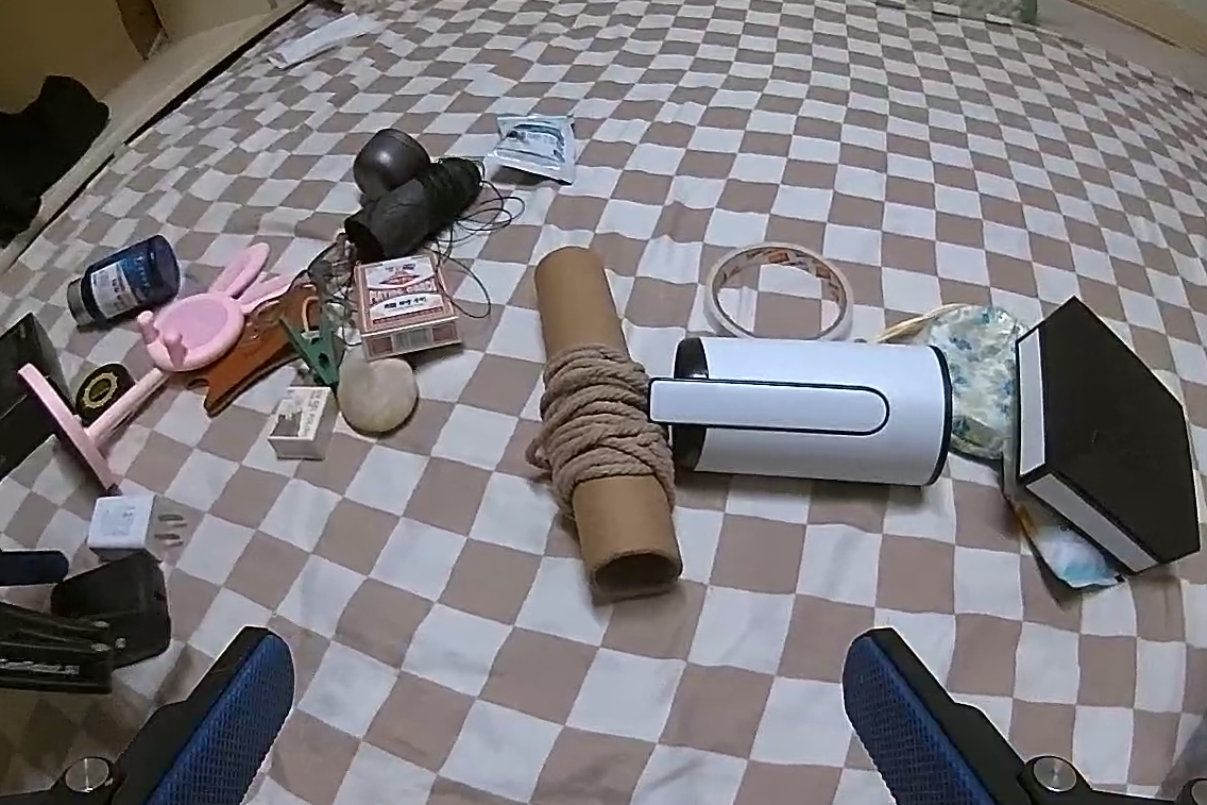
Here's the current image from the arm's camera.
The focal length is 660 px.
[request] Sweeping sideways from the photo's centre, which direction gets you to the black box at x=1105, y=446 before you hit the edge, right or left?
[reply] right
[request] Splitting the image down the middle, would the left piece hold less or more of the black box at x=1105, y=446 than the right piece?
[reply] less
